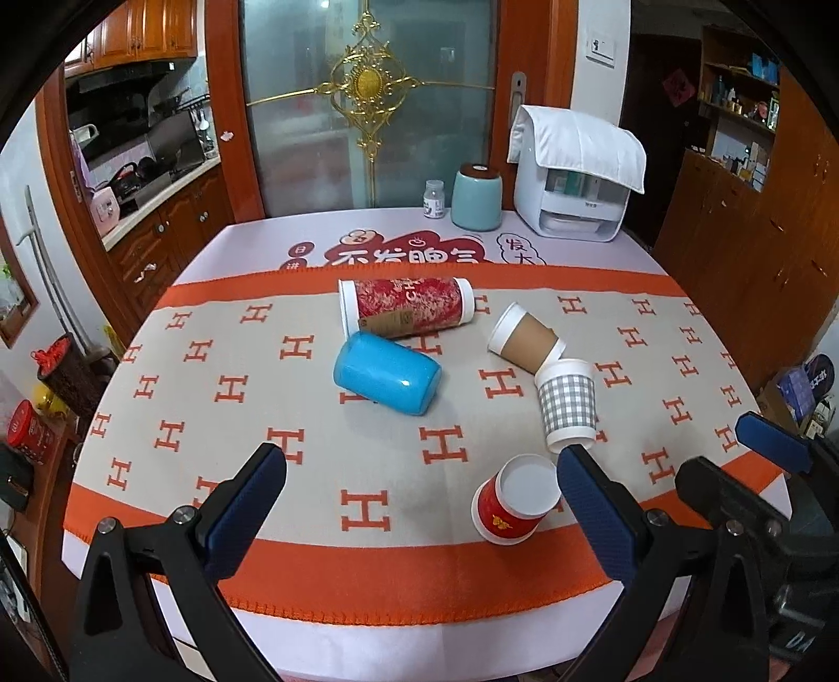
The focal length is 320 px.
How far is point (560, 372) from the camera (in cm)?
32.3
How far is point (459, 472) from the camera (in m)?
0.32
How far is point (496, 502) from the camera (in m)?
0.23
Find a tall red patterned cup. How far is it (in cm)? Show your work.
Location: (391, 309)
Endpoints: (406, 278), (408, 335)
Apparent size = sqrt((408 - 406)^2 + (335 - 278)^2) = 57 px
True size ≈ 7.3 cm
Depth = focal length * true size / apparent size = 320 * 7.3 / 57 = 41.0 cm
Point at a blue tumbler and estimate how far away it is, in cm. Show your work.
Location: (397, 377)
Endpoints: (374, 401), (399, 344)
Apparent size = sqrt((399 - 374)^2 + (401 - 344)^2) = 62 px
True size ≈ 6.7 cm
Depth = focal length * true size / apparent size = 320 * 6.7 / 62 = 34.6 cm
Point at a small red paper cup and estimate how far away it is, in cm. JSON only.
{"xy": [508, 508], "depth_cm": 22.2}
